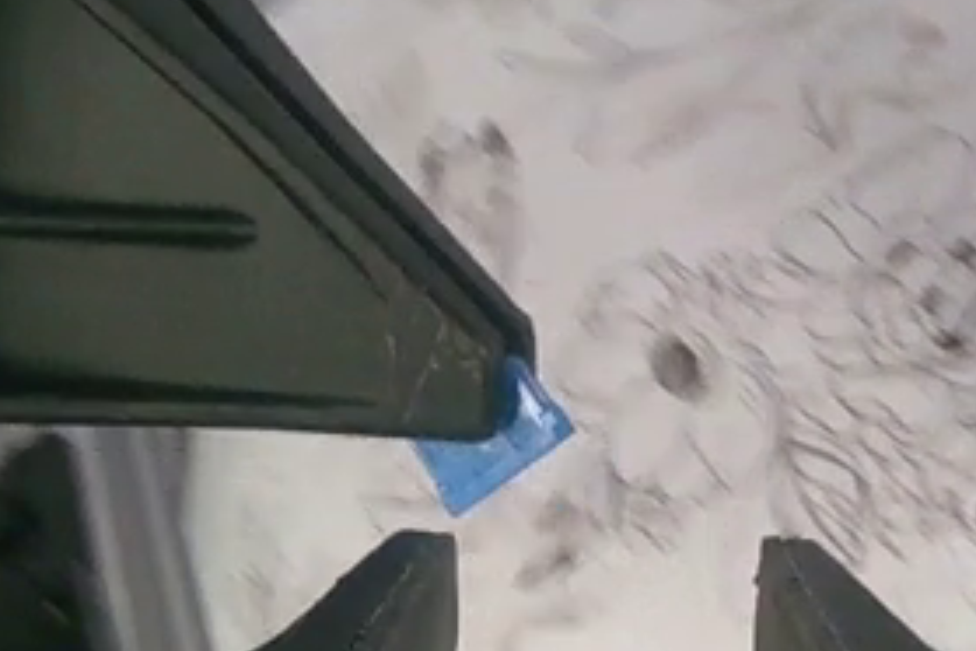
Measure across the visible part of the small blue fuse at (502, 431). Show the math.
True span ≈ 1.8 cm
Opposite edges: (436, 486), (547, 395)
Span in the image = √((547 - 436)² + (486 - 395)²) = 144 px
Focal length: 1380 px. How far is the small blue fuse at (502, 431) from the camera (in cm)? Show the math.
Depth = focal length · true span / span in the image = 1380 · 1.8 / 144 = 17.2 cm
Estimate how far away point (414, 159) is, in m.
0.54
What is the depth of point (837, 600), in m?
0.12
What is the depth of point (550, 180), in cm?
49.5
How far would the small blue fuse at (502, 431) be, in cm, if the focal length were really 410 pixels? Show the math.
Depth = focal length · true span / span in the image = 410 · 1.8 / 144 = 5.1 cm
